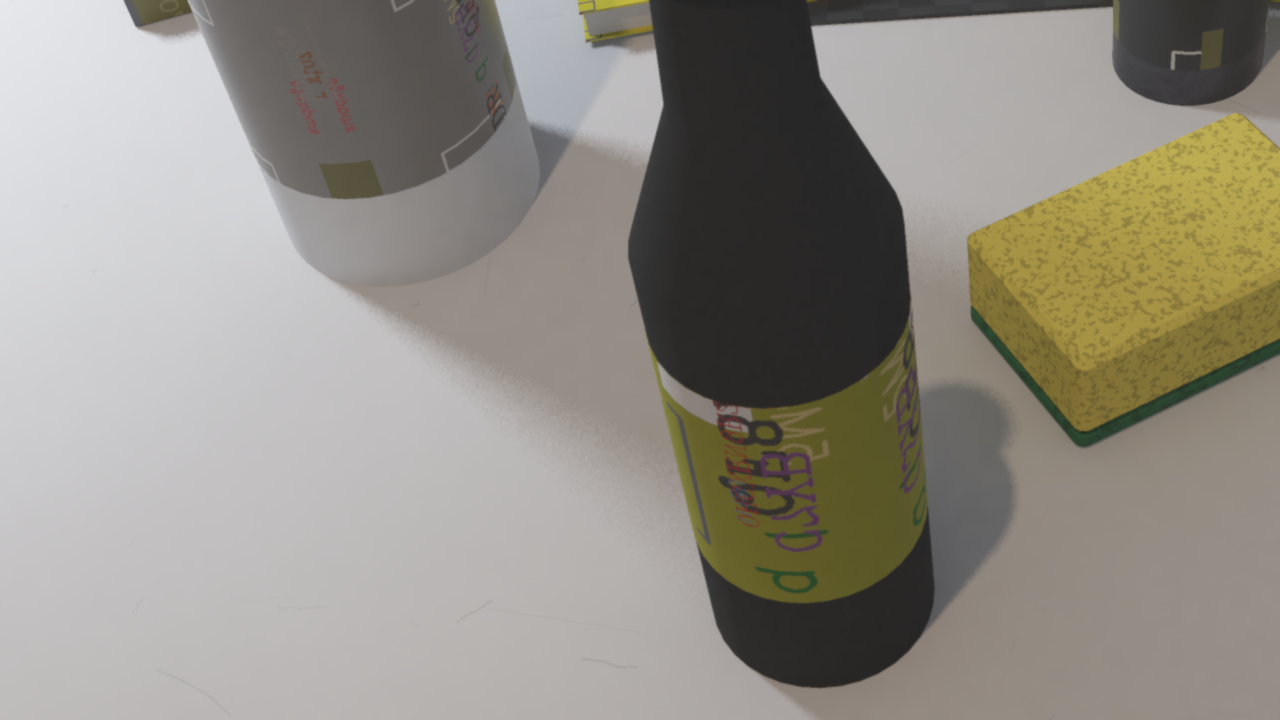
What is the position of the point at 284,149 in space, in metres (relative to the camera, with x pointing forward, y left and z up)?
(0.580, 0.108, 0.064)

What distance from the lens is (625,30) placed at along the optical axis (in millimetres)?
679

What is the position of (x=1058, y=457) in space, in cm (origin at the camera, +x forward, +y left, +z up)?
(53.1, -11.6, -2.7)

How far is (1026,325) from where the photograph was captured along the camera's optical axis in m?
0.527

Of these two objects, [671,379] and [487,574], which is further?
[487,574]

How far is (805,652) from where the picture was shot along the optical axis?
19.01 inches

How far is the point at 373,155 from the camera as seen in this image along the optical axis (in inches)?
22.61

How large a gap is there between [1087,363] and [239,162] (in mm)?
315

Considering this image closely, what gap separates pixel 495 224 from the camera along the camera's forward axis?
24.24 inches

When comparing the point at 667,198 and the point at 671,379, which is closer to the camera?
the point at 667,198

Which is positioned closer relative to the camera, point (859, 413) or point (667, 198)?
point (667, 198)

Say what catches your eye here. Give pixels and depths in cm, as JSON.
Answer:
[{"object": "sponge", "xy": [1138, 280], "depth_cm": 52.0}]

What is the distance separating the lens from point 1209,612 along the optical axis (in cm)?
49.1

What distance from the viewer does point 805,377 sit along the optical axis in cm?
40.3

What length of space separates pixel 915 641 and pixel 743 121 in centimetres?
18.5

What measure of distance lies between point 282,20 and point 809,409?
21.4cm

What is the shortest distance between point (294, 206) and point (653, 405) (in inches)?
5.28

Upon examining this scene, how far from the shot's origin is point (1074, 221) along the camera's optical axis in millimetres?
538
